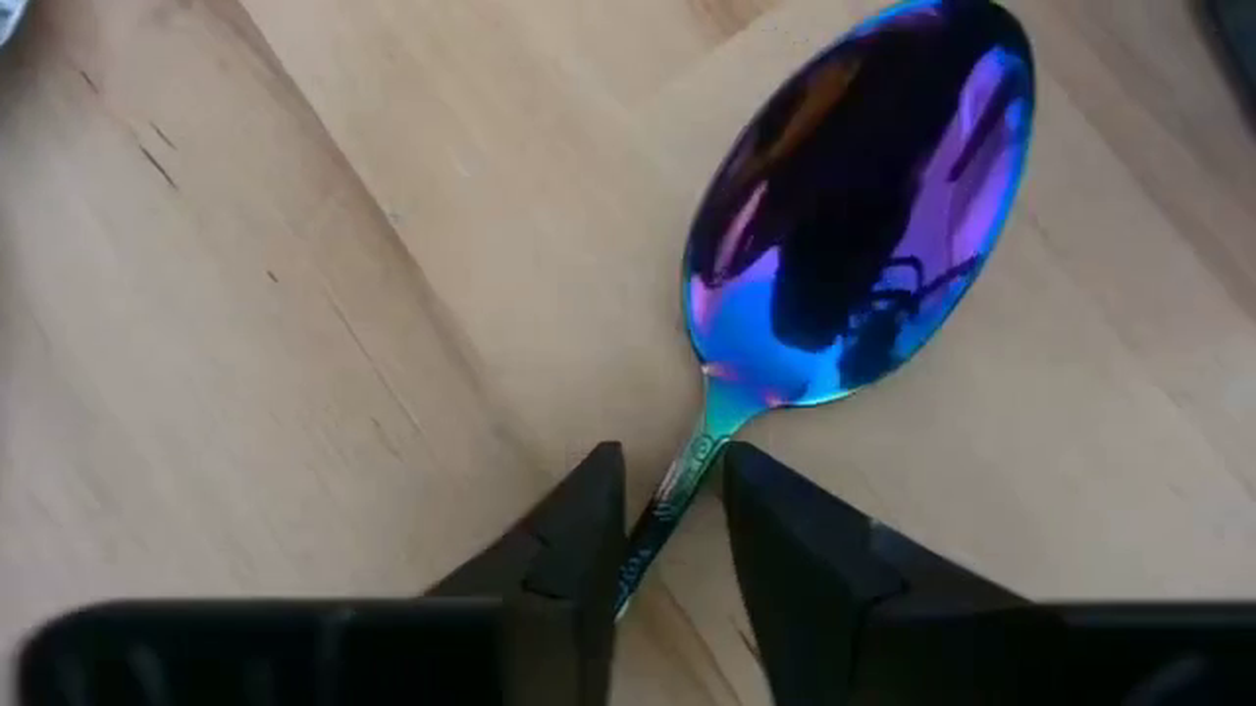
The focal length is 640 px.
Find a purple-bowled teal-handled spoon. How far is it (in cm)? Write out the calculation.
Position in the image: (856, 202)
Endpoints: (695, 219), (888, 373)
Size in the image = √((888 - 695)² + (373 - 219)²) = 247 px
Actual size ≈ 3.6 cm
Distance from the camera = focal length × actual size / size in the image = 640 × 3.6 / 247 = 9.3 cm
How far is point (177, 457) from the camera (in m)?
0.111
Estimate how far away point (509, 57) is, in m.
0.112
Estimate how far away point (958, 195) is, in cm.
8.7
